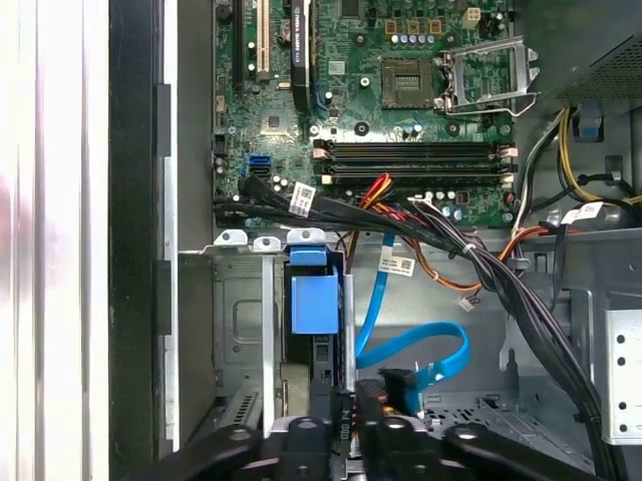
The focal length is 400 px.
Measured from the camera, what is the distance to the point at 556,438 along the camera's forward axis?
26.9 centimetres

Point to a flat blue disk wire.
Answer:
(433, 329)

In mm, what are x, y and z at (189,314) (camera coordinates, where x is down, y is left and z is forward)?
(45, 85, 260)

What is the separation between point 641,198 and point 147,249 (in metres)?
0.324

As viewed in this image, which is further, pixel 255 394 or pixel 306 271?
pixel 255 394

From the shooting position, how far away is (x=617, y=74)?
26.0 centimetres

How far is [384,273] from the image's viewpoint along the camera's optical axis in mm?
285

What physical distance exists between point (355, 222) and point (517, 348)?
147 millimetres

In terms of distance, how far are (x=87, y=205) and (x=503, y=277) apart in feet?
1.089

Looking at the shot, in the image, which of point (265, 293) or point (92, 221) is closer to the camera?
point (265, 293)

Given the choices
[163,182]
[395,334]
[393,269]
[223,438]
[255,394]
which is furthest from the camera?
[395,334]

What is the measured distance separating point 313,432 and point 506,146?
0.935ft

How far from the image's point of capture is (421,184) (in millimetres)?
316

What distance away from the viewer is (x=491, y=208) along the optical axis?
0.325 metres

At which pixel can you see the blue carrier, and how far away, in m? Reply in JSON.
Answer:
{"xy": [314, 300], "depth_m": 0.181}

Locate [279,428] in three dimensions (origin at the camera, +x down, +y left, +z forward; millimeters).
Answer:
(52, 11, 113)

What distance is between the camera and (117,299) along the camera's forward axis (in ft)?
0.534

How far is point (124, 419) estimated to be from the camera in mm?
162

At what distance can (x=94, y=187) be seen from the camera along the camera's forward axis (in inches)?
13.37
